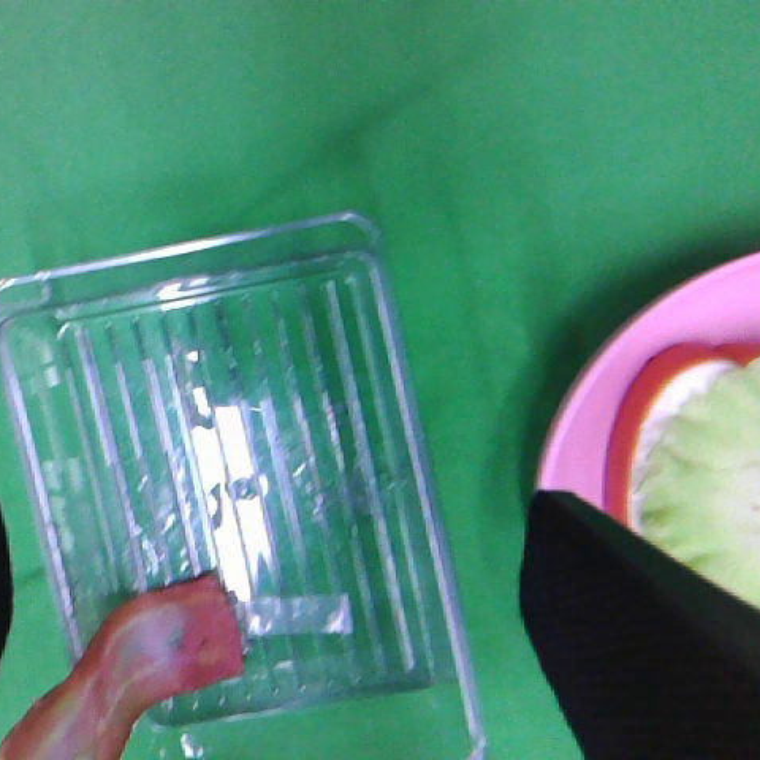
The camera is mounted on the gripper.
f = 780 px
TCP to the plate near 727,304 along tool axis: 16.7 cm
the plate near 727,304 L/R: right
